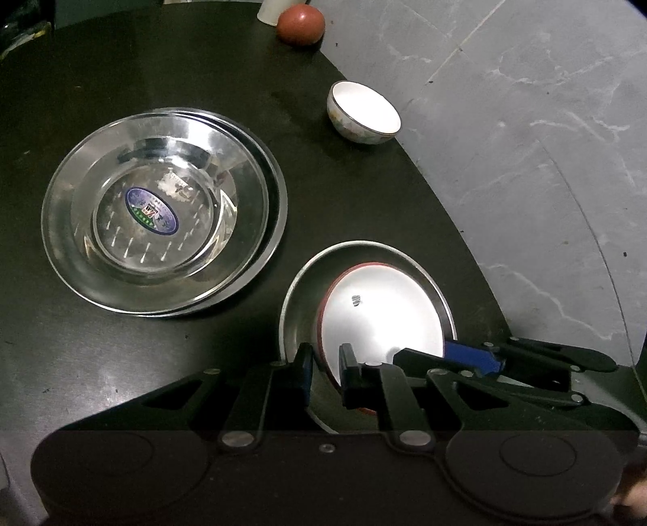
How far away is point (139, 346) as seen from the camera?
16.2 cm

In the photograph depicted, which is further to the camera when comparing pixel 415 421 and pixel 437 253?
pixel 437 253

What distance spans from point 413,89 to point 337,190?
6.89 inches

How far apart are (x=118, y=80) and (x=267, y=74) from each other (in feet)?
0.59

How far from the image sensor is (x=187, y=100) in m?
0.24

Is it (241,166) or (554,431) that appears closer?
(554,431)

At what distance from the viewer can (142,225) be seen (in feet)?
0.59

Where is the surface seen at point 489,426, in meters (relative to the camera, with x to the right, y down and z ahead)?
(0.039, 0.036, 0.059)

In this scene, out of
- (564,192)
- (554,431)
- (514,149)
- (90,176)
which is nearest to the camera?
(554,431)

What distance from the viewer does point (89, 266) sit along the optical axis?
14.6 centimetres

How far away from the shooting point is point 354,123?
0.27 metres

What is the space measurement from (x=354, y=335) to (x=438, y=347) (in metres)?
0.06

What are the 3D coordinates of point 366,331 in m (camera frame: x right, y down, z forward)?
(0.025, 0.035, 0.196)

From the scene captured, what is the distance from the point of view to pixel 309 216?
0.25 meters

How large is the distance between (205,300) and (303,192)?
0.14m

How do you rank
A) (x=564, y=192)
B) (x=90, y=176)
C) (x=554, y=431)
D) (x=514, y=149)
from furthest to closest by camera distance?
1. (x=514, y=149)
2. (x=564, y=192)
3. (x=90, y=176)
4. (x=554, y=431)

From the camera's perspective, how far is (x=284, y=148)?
26.6cm

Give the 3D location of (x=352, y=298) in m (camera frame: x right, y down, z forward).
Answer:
(0.016, 0.013, 0.193)

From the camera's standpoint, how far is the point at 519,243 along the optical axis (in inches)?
11.12

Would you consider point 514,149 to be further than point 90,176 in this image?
Yes

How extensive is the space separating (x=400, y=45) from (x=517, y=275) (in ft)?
1.02

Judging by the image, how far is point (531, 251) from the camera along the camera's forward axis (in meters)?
0.27

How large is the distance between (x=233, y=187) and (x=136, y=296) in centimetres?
10.6
